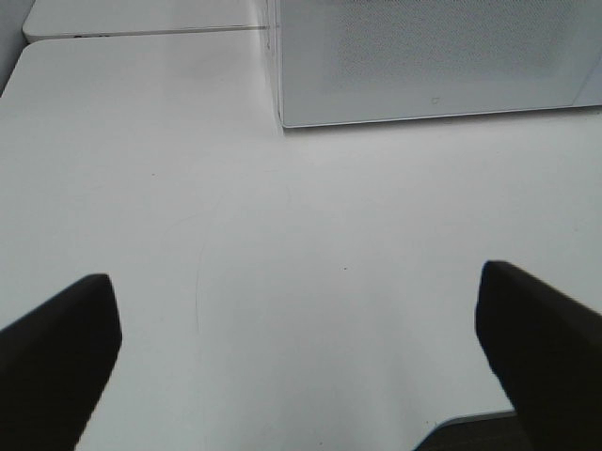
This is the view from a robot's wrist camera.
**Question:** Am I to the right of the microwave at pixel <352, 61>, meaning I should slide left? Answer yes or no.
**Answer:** No

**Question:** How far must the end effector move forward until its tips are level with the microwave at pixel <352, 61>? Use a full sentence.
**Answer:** Along the tool axis, the microwave at pixel <352, 61> sits beyond the tool tip by 16.5 inches.

